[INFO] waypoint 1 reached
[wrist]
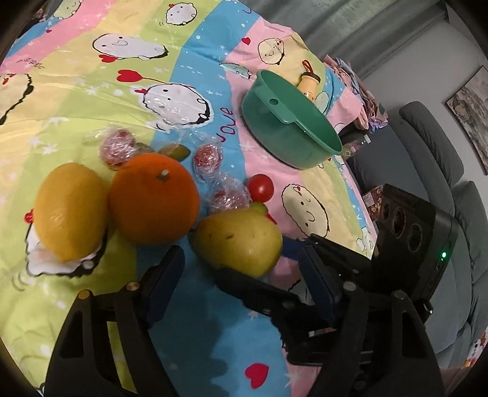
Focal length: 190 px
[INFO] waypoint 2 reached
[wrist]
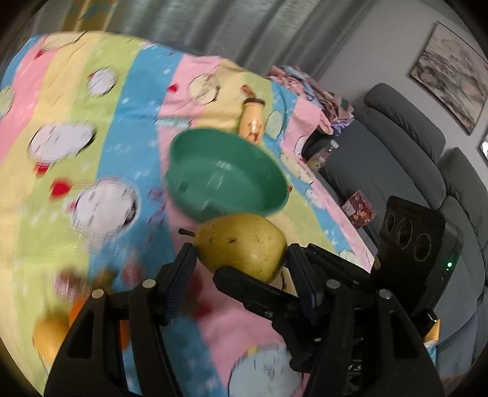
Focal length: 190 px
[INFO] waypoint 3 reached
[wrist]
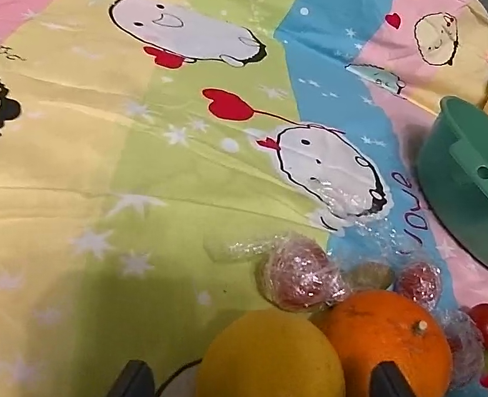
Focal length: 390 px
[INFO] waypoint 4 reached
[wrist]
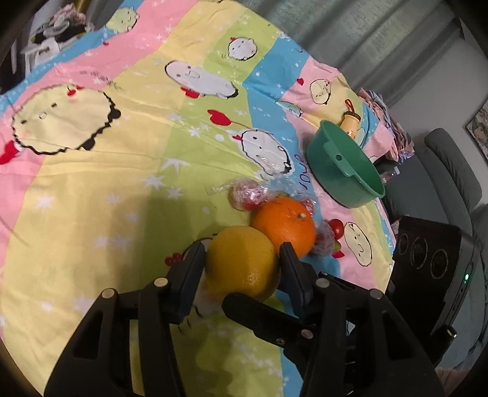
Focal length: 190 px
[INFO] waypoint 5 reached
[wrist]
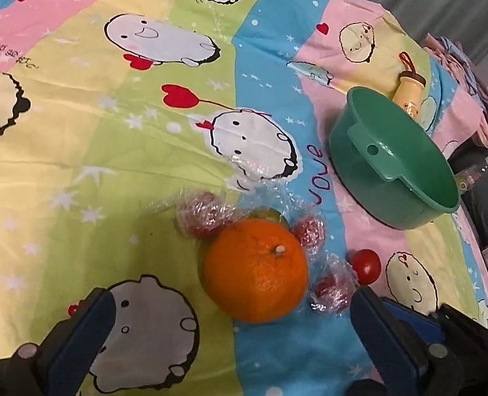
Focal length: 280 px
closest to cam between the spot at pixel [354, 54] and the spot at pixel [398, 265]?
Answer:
The spot at pixel [398, 265]
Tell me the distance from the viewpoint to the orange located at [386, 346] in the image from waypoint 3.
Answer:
0.130 metres
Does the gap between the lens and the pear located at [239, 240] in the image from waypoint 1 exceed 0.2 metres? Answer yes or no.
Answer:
No
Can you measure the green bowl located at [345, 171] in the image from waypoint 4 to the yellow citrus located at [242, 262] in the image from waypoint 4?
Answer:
0.241 metres
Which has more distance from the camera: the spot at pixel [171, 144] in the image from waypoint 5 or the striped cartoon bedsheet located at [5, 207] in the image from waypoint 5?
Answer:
The spot at pixel [171, 144] in the image from waypoint 5
